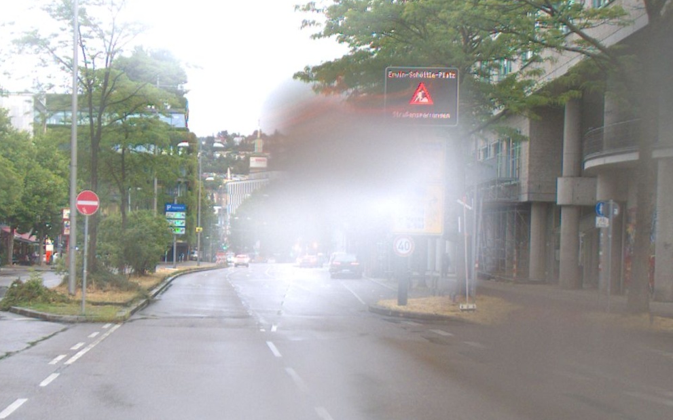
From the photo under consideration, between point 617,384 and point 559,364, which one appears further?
point 559,364

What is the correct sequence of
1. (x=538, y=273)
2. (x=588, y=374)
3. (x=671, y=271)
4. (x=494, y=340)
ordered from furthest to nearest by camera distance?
(x=538, y=273) > (x=671, y=271) > (x=494, y=340) > (x=588, y=374)

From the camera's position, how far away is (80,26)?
3479 centimetres

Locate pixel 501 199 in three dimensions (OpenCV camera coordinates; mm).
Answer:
(8650, -525, 58951)

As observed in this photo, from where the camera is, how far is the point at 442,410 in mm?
11680

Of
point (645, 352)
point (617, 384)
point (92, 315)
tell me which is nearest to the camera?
point (617, 384)

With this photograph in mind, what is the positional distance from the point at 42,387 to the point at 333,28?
24.7m

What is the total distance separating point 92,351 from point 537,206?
42384 mm

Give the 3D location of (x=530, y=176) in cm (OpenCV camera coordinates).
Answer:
(982, -159, 5733)

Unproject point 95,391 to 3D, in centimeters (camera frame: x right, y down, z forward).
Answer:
(-287, 207, 1282)

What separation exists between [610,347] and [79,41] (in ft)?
70.9

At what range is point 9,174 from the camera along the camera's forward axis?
7190 centimetres

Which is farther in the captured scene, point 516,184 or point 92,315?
point 516,184

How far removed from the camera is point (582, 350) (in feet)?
65.9

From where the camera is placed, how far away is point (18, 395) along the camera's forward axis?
1208 centimetres

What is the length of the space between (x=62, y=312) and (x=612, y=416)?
1838 cm

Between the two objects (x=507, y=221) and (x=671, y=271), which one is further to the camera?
(x=507, y=221)

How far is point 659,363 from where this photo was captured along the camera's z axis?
18.1 meters

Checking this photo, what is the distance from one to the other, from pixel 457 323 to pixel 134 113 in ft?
64.0

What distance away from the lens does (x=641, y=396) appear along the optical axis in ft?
44.3

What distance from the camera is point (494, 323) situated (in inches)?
1038

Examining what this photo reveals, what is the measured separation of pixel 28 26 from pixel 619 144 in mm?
21192

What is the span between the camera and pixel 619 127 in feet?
144
